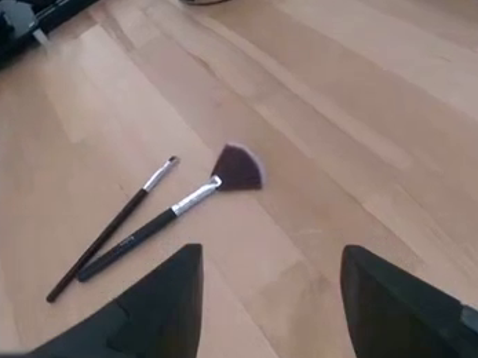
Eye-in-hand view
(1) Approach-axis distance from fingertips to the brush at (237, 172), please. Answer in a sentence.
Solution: Along where the gripper points, the separation between its tips and the brush at (237, 172) is 8.6in.
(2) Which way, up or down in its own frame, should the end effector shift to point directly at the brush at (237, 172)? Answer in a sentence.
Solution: In the gripper's own frame, pointing straight at the brush at (237, 172) requires the gripper to move down.
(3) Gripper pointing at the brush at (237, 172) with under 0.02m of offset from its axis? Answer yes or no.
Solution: no
